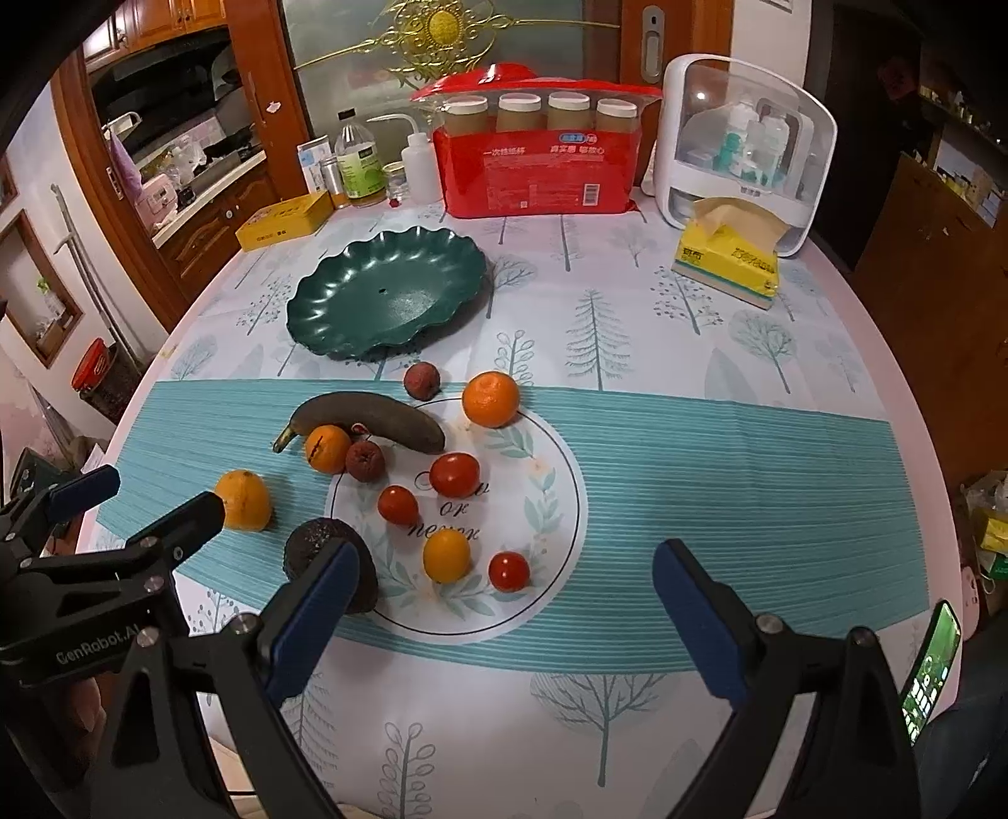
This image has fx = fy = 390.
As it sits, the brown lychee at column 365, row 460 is 1.1 inches tall.
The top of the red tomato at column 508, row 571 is 0.8 inches above the work surface.
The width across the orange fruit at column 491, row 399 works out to 1.8 inches.
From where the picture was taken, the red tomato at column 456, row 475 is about 10.4 inches away.
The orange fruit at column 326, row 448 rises 1.5 inches from the work surface.
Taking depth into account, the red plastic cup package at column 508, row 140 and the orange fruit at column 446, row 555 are 18.8 inches apart.
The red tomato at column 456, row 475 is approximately 1.4 inches in width.
